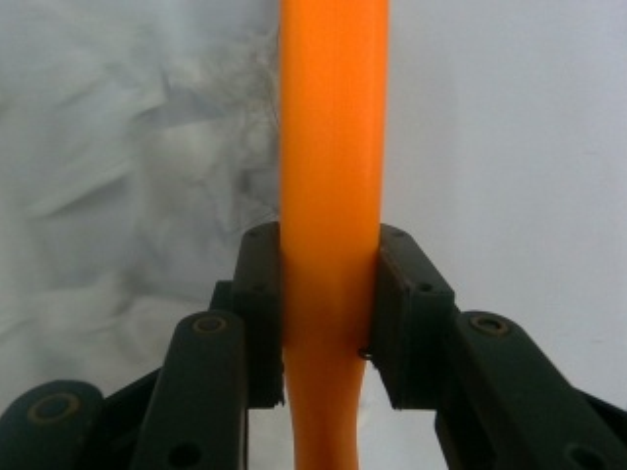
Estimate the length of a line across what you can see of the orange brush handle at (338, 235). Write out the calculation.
True size: about 2.0 cm
Edge pixels: (283, 235), (377, 235)
Size in pixels = 377 - 283 = 94 px
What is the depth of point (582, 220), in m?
0.175
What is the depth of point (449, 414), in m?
0.073
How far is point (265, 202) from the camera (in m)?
0.157
